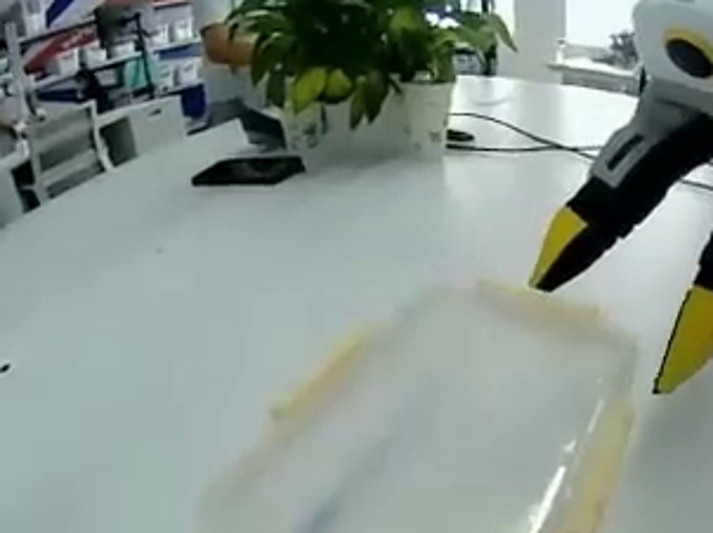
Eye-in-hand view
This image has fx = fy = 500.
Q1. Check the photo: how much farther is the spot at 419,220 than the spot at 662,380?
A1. 33.5cm

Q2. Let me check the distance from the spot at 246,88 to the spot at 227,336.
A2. 131.3cm

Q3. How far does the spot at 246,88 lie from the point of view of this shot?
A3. 148.2cm

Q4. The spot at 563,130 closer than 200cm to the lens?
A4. yes

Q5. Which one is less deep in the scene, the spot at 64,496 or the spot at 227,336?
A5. the spot at 64,496

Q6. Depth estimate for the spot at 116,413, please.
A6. 28.7cm

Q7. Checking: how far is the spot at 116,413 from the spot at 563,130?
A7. 90.2cm

